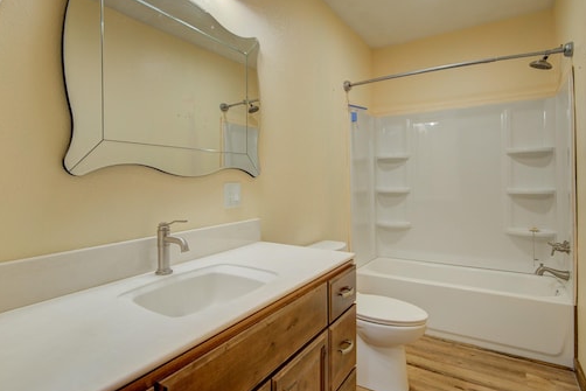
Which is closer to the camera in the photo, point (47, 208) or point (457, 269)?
point (47, 208)

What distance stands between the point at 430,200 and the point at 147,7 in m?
2.87

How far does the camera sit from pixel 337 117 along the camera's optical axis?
261cm

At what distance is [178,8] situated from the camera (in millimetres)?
1267

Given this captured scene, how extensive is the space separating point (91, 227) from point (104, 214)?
0.18 ft

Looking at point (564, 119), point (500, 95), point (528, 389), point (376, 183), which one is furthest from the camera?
point (376, 183)

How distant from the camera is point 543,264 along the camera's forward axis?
2.79 metres

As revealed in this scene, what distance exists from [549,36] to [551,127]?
2.47ft

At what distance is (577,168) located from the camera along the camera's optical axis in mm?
1981

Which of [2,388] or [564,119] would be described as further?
[564,119]

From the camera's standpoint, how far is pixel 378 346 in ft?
6.31

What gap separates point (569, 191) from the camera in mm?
2371

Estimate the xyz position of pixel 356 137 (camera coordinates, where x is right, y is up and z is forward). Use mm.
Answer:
(565, 537, 2945)

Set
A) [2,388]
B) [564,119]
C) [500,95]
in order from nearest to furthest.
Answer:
1. [2,388]
2. [564,119]
3. [500,95]

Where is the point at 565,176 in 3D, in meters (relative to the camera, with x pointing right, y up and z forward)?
(2.02, 0.15, 2.53)

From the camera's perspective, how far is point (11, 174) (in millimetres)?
820

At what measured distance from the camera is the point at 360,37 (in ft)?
9.97

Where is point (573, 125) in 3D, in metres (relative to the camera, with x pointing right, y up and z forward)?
(1.69, 0.43, 2.04)

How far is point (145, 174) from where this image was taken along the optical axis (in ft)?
3.81

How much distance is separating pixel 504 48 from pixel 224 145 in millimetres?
2751

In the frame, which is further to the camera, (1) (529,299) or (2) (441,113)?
(2) (441,113)

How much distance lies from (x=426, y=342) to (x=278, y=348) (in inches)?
78.6

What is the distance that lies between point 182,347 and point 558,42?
3208 millimetres
